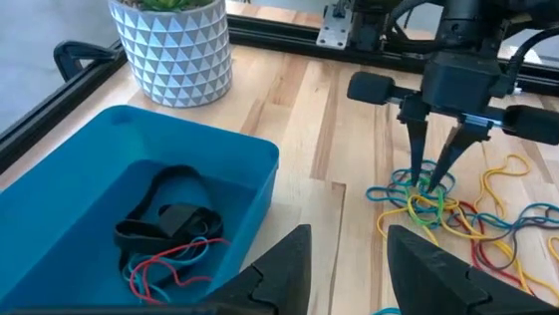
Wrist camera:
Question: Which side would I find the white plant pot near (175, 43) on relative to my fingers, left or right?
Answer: left

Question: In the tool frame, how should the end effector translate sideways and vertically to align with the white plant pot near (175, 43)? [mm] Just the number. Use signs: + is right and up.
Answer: [-178, 80]

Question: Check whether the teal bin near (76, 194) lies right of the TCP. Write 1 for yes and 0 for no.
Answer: 0

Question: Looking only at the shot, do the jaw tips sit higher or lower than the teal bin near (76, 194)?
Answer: lower

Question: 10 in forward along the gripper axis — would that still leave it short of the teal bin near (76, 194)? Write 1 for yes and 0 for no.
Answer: 0

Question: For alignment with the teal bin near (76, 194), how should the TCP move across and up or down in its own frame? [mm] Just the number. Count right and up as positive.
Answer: [-243, -58]

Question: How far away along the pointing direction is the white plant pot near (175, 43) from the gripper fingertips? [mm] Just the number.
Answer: 302

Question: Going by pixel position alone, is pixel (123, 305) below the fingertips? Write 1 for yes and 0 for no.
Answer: 1

